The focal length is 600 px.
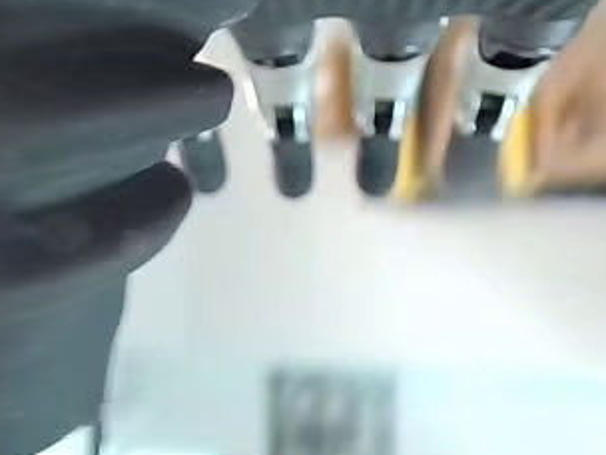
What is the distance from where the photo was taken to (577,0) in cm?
11.2

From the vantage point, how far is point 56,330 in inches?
2.76

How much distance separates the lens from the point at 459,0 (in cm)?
9.6

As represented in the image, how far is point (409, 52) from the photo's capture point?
146mm

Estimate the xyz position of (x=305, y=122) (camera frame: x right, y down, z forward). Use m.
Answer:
(0.002, -0.041, 0.237)

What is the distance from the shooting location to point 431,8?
97mm

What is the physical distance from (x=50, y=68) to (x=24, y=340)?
0.03 meters

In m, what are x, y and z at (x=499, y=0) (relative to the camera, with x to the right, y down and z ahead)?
(0.031, -0.036, 0.098)

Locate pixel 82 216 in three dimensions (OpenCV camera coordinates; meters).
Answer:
(-0.024, -0.001, 0.065)

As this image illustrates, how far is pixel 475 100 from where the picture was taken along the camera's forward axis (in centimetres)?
16.9

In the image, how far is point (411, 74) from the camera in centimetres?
16.1

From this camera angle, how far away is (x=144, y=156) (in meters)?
0.07

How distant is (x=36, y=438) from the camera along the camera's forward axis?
75mm

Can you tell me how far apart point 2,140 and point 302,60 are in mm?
120

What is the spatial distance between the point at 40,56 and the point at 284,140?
18.3 centimetres
